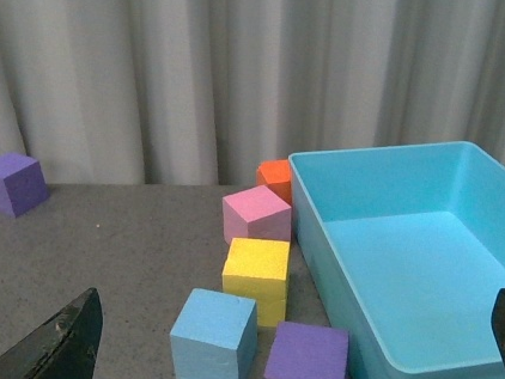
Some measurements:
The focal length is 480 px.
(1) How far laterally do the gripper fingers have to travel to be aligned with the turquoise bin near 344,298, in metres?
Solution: 0.071 metres to the right
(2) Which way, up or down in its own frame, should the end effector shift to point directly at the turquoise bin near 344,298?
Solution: down
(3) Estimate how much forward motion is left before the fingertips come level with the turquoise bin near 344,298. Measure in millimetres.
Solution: 227 millimetres
